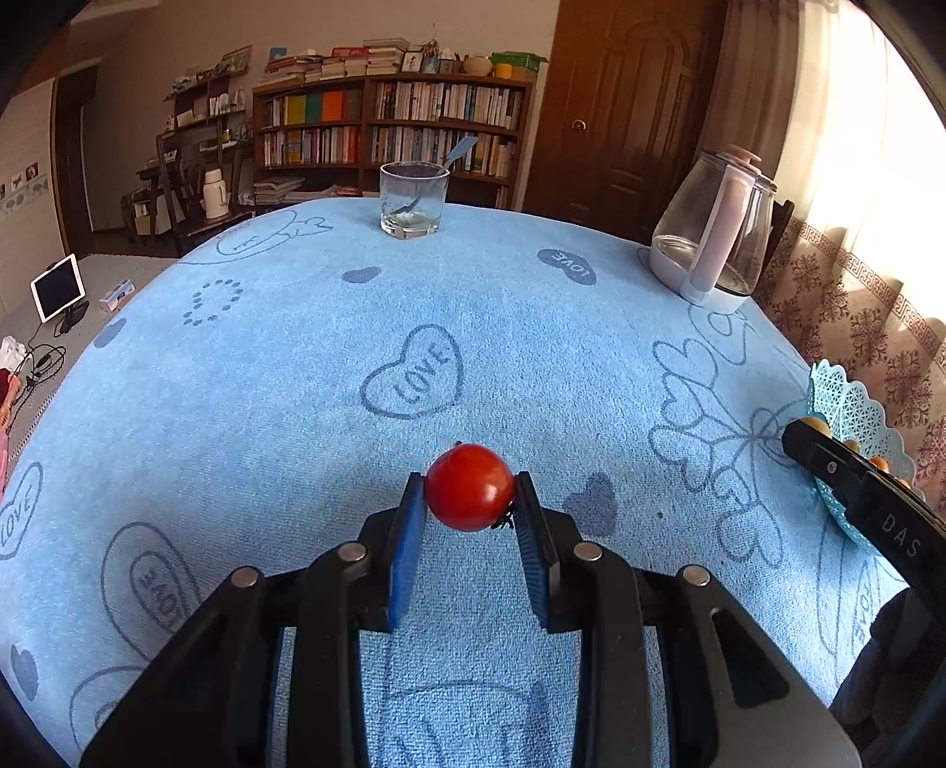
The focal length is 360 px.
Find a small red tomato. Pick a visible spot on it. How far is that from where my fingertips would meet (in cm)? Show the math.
Where the fingertips would meet: at (469, 484), depth ≈ 13.1 cm
Small red tomato: at (467, 486), depth ≈ 10.6 cm
Ahead = object depth - fingertip depth = 10.6 - 13.1 = -2.5 cm
Right of the fingertips ≈ 0.0 cm
Down from the fingertips ≈ -0.6 cm
Straight-line distance = sqrt(ahead^2 + right^2 + down^2) = sqrt((-2.5)^2 + 0.0^2 + (-0.6)^2) = 2.6 cm
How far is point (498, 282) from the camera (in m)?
0.31
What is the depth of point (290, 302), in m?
0.25
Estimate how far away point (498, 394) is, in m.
0.21
